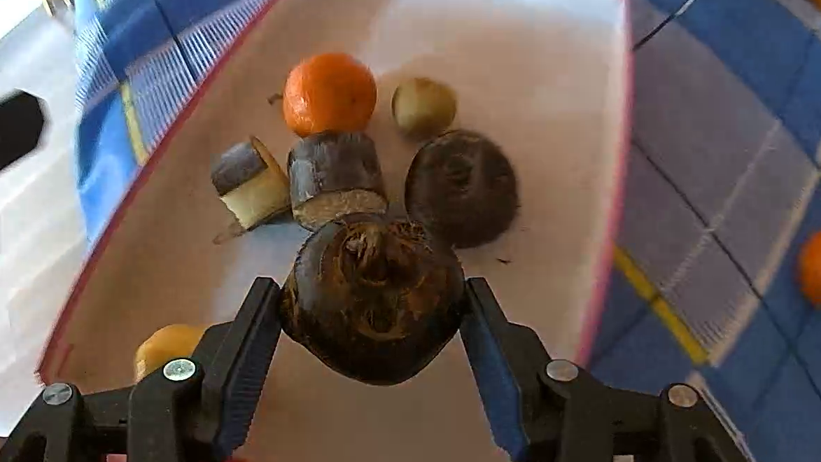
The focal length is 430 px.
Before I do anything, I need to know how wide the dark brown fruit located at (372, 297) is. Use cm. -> Just about 4.4 centimeters.
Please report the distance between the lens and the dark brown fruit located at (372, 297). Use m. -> Its depth is about 0.098 meters.
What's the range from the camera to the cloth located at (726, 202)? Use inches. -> Close to 6.0 inches.
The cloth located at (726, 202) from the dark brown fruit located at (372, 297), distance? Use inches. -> I'd say 7.1 inches.
